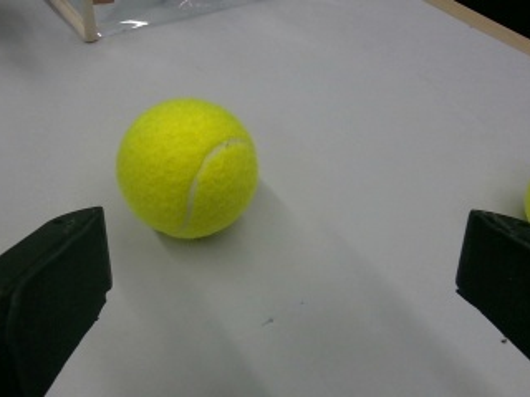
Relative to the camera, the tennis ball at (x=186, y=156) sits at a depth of 14.4 cm.
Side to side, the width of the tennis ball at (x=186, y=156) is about 6.2 cm.
